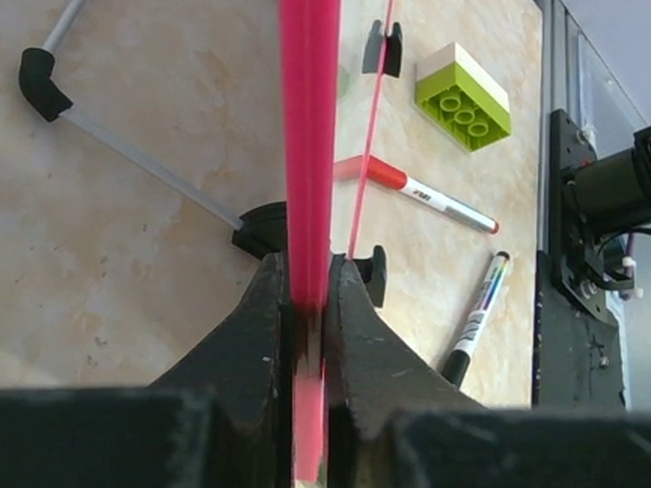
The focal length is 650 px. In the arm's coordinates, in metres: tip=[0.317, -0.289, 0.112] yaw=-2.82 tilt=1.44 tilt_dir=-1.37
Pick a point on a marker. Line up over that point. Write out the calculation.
Marker: at (383, 172)
Going straight down, the gripper lands at: (107, 363)
Error right in the picture ≈ 0.139 m
Error up in the picture ≈ 0.130 m
Picture right, in the arm's axes = (cos(yaw), sin(yaw)) = (cos(-2.82), sin(-2.82)) = (-0.949, -0.316)
Picture up, in the arm's axes = (-sin(yaw), cos(yaw)) = (0.316, -0.949)
Move = error right · picture right + error up · picture up = 0.139 · (-0.949, -0.316) + 0.130 · (0.316, -0.949) = (-0.091, -0.167) m
Goal = tip + move = (0.317, -0.289) + (-0.091, -0.167) = (0.226, -0.456) m
Length of the move = √((-0.091)² + (-0.167)²) = 0.190 m
Lined up to begin with (within 0.02 m)? 0.190 ≥ 0.02, so no
